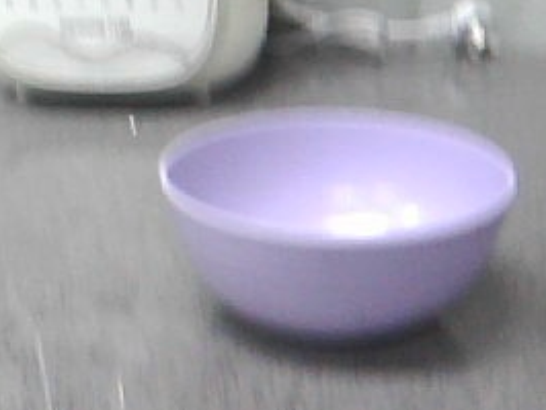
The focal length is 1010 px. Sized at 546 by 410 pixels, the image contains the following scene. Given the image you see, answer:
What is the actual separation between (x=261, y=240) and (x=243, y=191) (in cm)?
10.1

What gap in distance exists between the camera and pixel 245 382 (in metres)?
0.358

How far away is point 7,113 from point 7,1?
0.074 metres

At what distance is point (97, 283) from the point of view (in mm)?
431

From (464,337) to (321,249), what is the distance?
0.090 meters

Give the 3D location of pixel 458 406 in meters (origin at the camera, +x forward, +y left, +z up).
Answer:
(0.345, -0.063, -0.069)

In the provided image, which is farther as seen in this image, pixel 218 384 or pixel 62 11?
pixel 62 11

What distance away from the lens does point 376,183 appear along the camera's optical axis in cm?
44.5

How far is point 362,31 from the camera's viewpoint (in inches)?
31.25

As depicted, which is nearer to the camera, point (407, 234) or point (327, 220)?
point (407, 234)

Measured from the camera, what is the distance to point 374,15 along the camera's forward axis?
825mm

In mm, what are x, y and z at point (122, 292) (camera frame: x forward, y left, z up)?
(425, 64, -37)

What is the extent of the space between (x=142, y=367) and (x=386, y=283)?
0.095m

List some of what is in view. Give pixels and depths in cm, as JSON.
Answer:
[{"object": "bowl", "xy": [341, 218], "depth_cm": 44.2}]

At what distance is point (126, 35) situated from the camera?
637mm

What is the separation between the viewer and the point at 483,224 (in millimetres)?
348

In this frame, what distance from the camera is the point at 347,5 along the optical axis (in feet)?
2.704

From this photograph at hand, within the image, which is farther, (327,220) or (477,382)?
(327,220)
